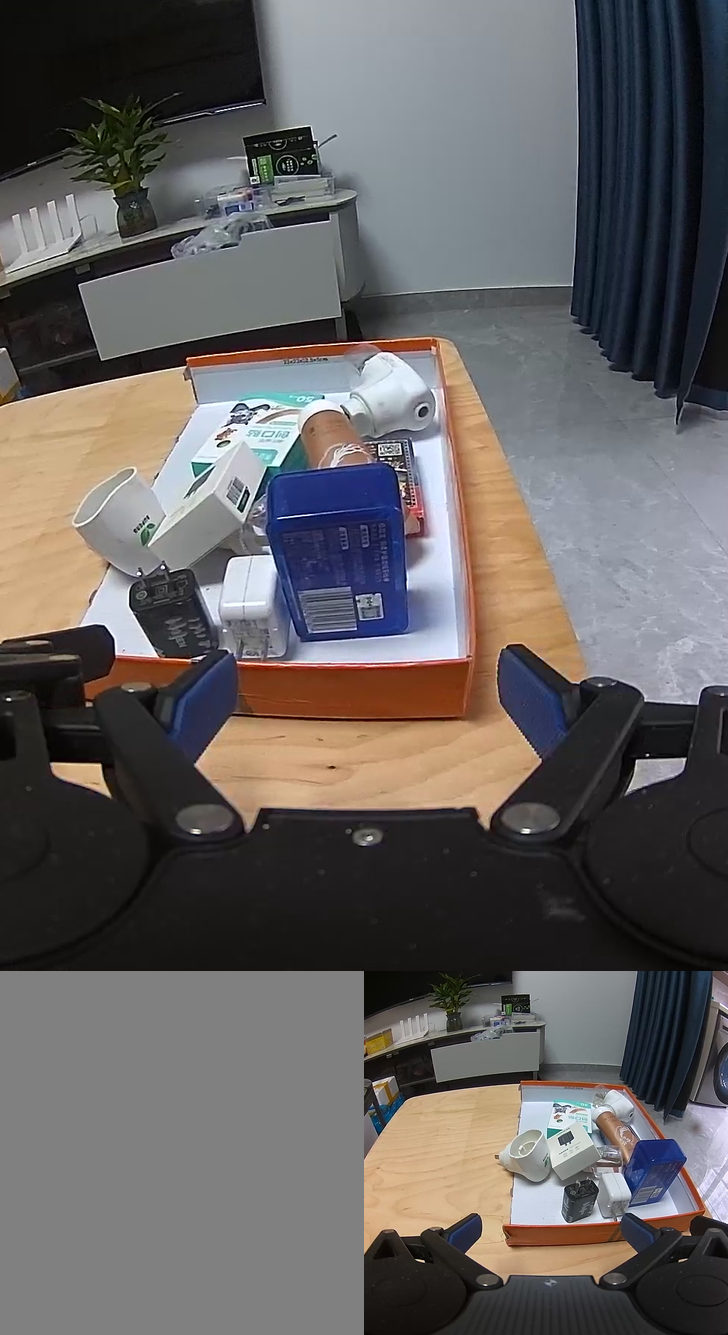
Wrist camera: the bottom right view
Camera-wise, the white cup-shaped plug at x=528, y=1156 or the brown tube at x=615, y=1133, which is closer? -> white cup-shaped plug
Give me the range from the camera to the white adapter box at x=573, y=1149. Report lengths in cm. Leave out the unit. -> 26
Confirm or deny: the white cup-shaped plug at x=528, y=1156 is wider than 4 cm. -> Yes.
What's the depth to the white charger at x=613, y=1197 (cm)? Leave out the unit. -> 22
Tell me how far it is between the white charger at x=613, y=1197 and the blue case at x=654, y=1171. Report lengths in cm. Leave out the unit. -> 5
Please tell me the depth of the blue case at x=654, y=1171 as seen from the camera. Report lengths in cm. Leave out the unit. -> 21
